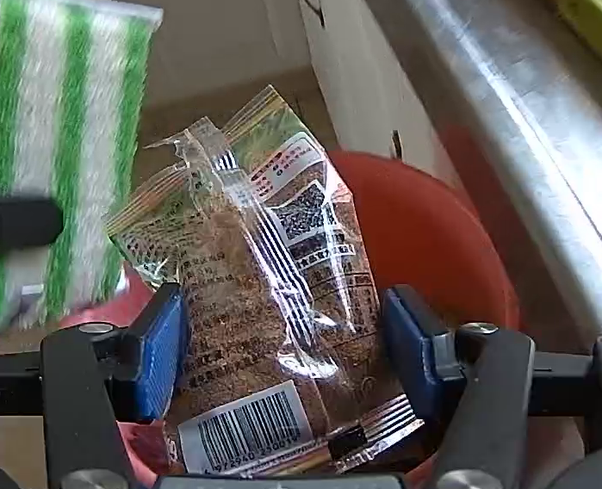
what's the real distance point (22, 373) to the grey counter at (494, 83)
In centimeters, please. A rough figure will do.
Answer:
The distance is about 18 centimeters.
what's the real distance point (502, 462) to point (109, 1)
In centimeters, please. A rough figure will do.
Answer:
The distance is about 127 centimeters.
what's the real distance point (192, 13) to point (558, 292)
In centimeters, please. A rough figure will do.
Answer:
The distance is about 119 centimeters.
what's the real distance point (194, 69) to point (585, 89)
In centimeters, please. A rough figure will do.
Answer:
The distance is about 121 centimeters.
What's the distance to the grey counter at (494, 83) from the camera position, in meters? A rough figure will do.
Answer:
About 0.21 meters from the camera.
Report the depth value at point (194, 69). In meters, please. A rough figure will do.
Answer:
Roughly 1.31 meters from the viewpoint.
